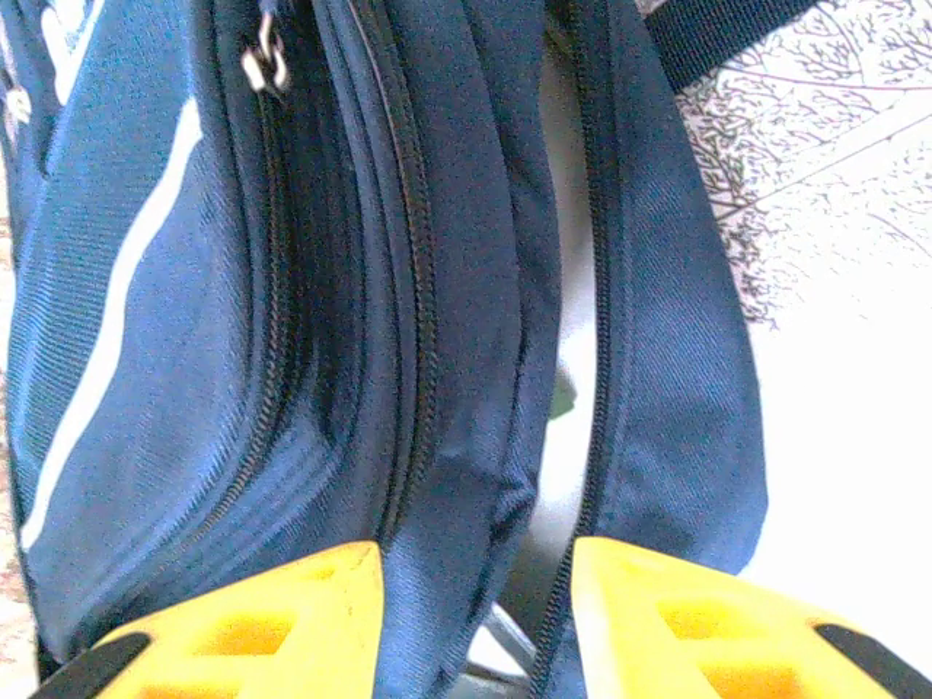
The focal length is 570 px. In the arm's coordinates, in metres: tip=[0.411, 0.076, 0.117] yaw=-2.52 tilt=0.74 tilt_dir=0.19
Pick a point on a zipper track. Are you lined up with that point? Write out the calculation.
Zipper track: at (603, 357)
Where the gripper would land if lowered vertically: (657, 445)
Gap right in the image ≈ -0.014 m
Gap up in the image ≈ 0.024 m
Image right, in the arm's axes = (cos(yaw), sin(yaw)) = (cos(-2.52), sin(-2.52)) = (-0.813, -0.582)
Image up, in the arm's axes = (-sin(yaw), cos(yaw)) = (0.582, -0.813)
Move = gap right × image right + gap up × image up = -0.014 × (-0.813, -0.582) + 0.024 × (0.582, -0.813) = (0.025, -0.011) m
Target = tip + move = (0.411, 0.076) + (0.025, -0.011) = (0.436, 0.065) m
Length of the move = √(0.025² + (-0.011)²) = 0.027 m
Lined up (within 0.02 m)? 0.027 ≥ 0.02, so no
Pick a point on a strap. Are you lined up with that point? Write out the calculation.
Strap: at (696, 35)
Where the gripper would land if lowered vertically: (657, 445)
Gap right in the image ≈ 0.000 m
Gap up in the image ≈ 0.110 m
Image right, in the arm's axes = (cos(yaw), sin(yaw)) = (cos(-2.52), sin(-2.52)) = (-0.813, -0.582)
Image up, in the arm's axes = (-sin(yaw), cos(yaw)) = (0.582, -0.813)
Move = gap right × image right + gap up × image up = 0.000 × (-0.813, -0.582) + 0.110 × (0.582, -0.813) = (0.064, -0.089) m
Target = tip + move = (0.411, 0.076) + (0.064, -0.089) = (0.475, -0.013) m
Length of the move = √(0.064² + (-0.089)²) = 0.110 m
Lined up (within 0.02 m)? 0.110 ≥ 0.02, so no
